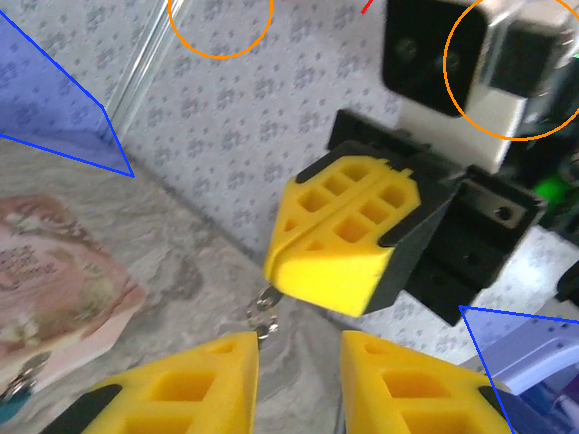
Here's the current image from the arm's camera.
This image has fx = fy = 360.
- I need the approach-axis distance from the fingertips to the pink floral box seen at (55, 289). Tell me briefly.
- 188 millimetres along the approach axis.
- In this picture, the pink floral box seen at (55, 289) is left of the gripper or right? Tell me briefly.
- It's left for the pink floral box seen at (55, 289).
